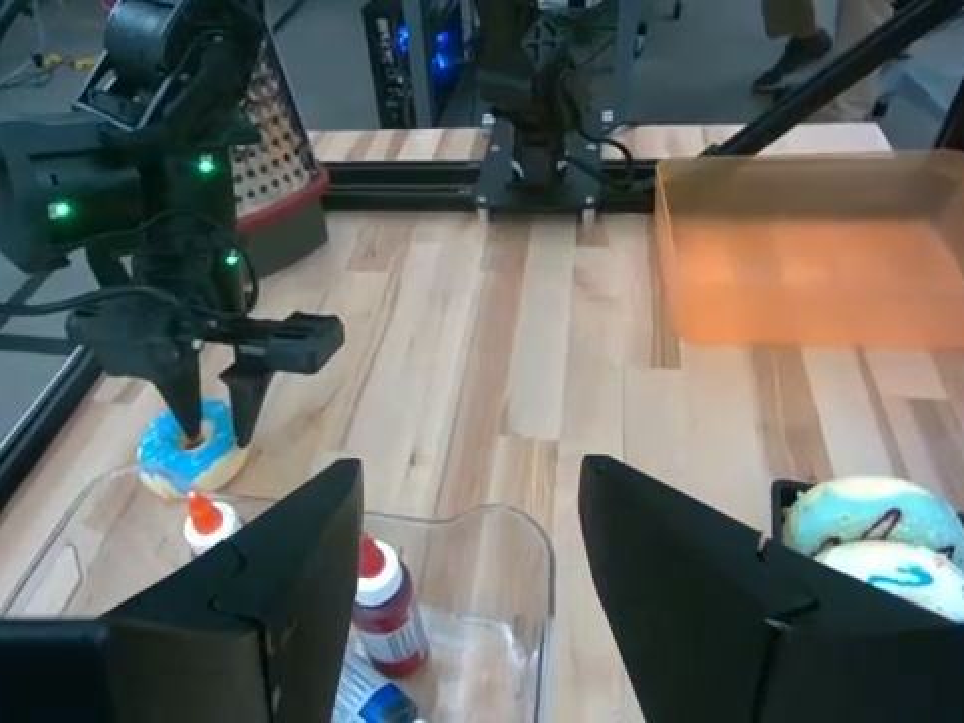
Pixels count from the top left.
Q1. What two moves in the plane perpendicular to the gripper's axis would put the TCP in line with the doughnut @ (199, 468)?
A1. Left by 16.9 cm, then down by 17.1 cm

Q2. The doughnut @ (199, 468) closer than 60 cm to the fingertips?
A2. Yes

